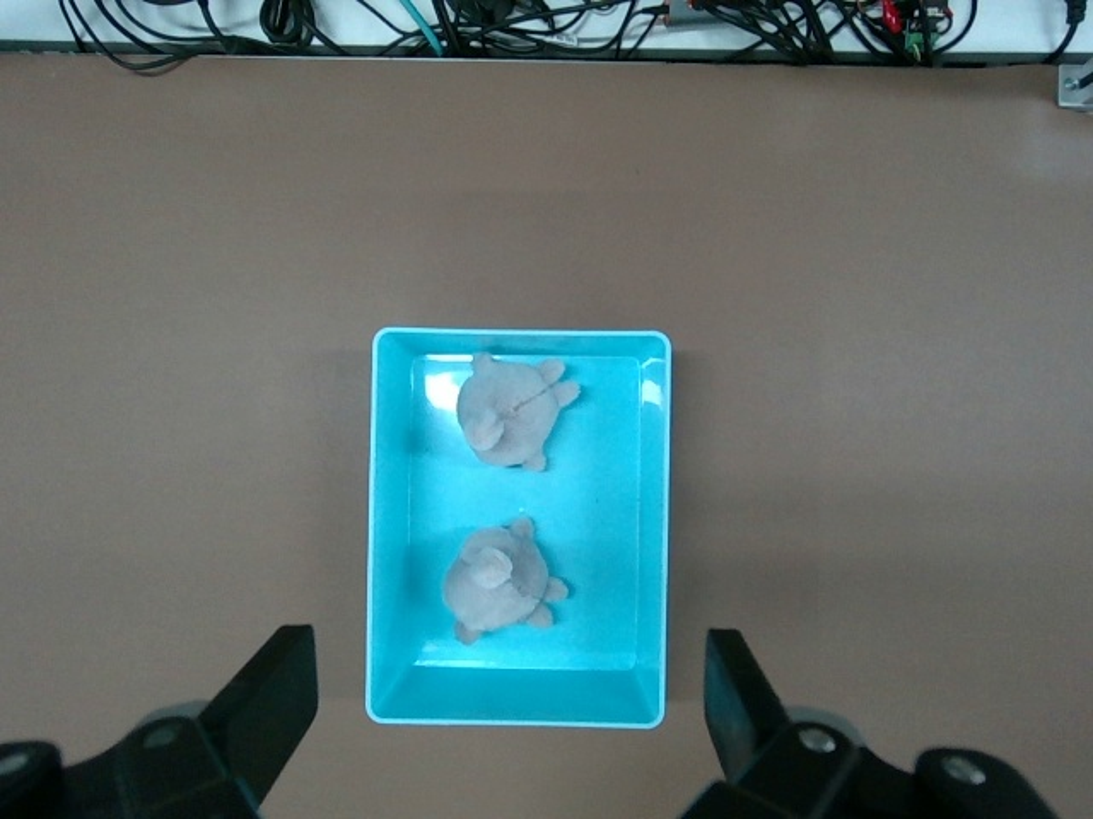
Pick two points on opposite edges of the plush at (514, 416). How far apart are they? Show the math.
Real size ≈ 9.4 cm
Edges: (508, 465), (522, 363)
Size in the image = sqrt((522 - 508)^2 + (465 - 363)^2) = 103 px
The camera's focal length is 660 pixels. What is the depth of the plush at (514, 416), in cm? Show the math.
Depth = focal length * real size / size in the image = 660 * 9.4 / 103 = 60.2 cm
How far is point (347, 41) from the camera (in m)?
0.645
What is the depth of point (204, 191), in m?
0.643
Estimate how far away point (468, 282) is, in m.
0.641
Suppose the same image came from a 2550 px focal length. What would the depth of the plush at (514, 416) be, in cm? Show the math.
Depth = focal length * real size / size in the image = 2550 * 9.4 / 103 = 232.7 cm
